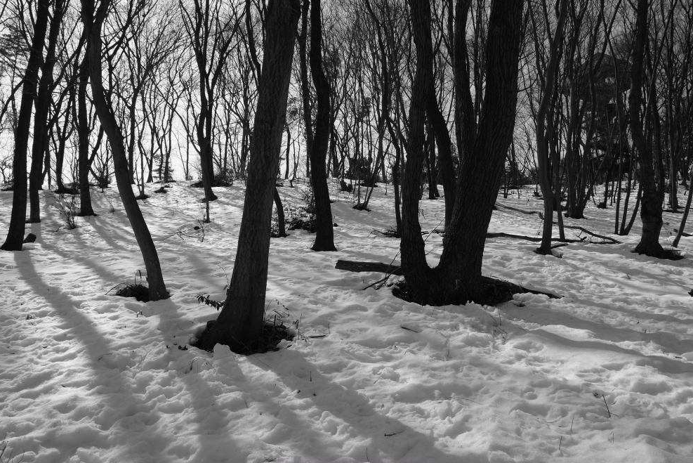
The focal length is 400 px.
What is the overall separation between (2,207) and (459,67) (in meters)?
15.2

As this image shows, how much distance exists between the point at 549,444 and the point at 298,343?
6.73ft

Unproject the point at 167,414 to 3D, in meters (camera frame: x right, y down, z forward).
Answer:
(-1.17, 1.19, 2.61)

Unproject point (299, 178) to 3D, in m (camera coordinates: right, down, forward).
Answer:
(-2.65, -3.00, 22.49)

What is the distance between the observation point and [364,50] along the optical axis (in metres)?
13.0

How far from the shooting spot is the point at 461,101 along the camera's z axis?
554 centimetres

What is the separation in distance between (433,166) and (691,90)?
28.1 ft

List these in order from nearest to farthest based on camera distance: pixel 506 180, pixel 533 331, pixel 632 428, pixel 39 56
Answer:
pixel 632 428, pixel 533 331, pixel 39 56, pixel 506 180

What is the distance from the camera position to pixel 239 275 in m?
3.46

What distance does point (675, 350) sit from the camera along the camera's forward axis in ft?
10.7

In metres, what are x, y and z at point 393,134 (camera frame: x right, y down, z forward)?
(1.04, -2.15, 8.85)

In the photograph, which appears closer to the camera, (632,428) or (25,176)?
(632,428)

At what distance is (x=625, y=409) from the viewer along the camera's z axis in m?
2.45

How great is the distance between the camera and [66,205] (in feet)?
44.2

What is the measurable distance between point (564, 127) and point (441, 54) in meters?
7.80

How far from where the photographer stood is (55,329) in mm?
3728

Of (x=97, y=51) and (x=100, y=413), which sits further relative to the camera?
(x=97, y=51)

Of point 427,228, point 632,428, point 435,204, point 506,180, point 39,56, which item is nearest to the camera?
point 632,428

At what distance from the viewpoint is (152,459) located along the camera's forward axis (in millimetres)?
2191

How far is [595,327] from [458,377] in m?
1.81

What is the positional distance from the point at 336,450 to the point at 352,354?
1.14 meters

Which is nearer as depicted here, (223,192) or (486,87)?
(486,87)

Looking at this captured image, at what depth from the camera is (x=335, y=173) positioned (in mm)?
22308
